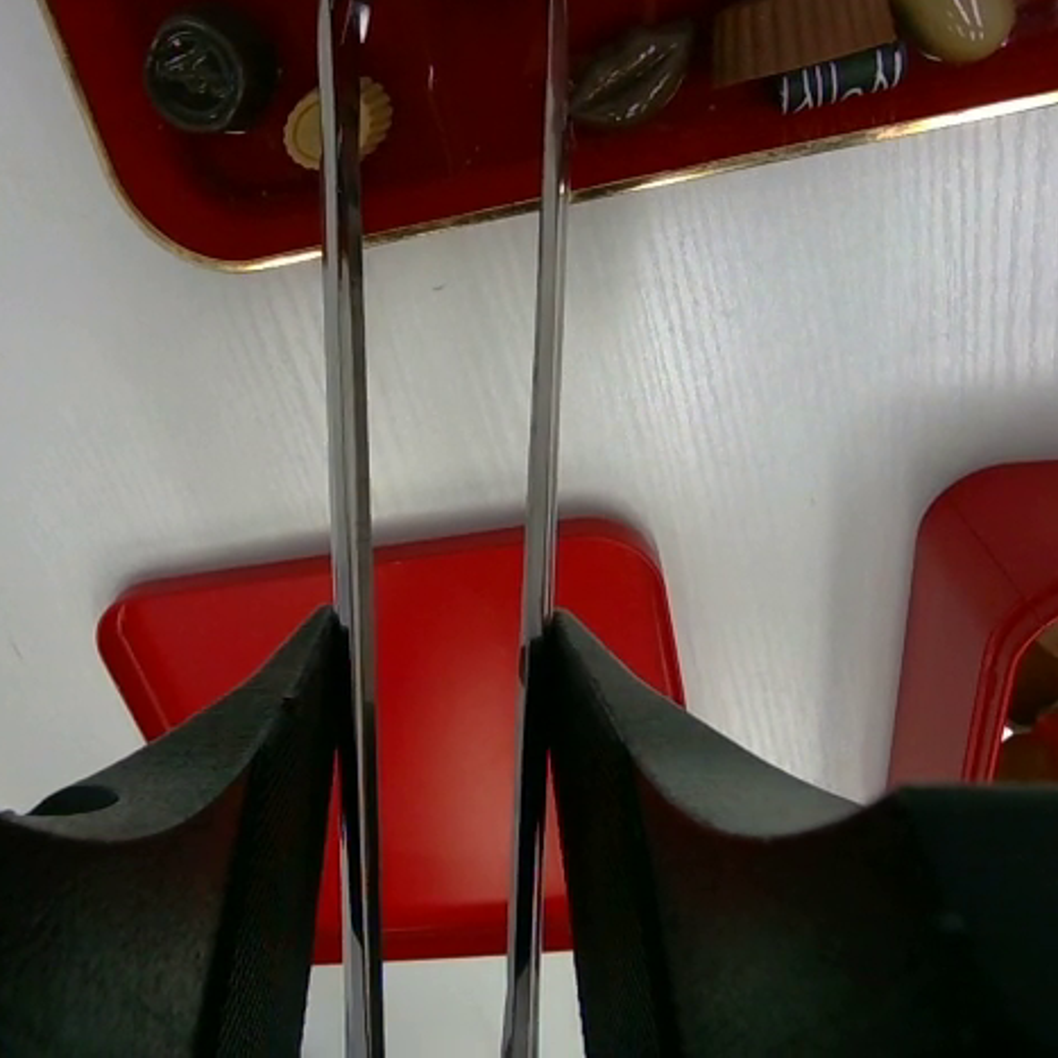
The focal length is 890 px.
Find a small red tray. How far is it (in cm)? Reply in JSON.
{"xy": [180, 640], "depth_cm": 30.2}
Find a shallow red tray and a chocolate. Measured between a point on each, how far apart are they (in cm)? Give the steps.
Shallow red tray: pixel (1036, 542), depth ≈ 20.7 cm
Chocolate: pixel (633, 78), depth ≈ 19.0 cm
Offset across the image ≈ 14.1 cm
Depth offset = 20.7 − 19.0 = 1.7 cm
Distance = √(offset across the image² + depth offset²) = √(14.1² + 1.7²) = 14.2 cm
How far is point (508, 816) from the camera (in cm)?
32.5
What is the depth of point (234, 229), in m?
0.218
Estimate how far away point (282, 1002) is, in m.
0.083
